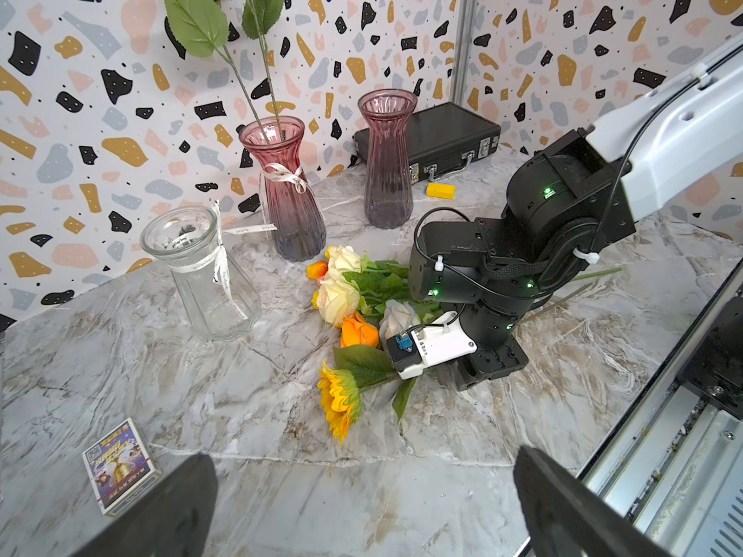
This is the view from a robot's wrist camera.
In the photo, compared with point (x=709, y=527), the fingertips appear higher.
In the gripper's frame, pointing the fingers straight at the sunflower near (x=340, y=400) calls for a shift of 2.8 cm to the left and 17.6 cm down.
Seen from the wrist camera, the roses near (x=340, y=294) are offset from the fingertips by 3.5 cm to the left.
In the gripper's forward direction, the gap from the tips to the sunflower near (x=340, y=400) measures 20.1 cm.
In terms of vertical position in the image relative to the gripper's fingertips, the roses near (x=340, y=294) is further up.
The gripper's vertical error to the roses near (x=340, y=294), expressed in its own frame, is 11.5 cm down.
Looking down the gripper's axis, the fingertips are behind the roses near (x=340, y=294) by 32.6 cm.
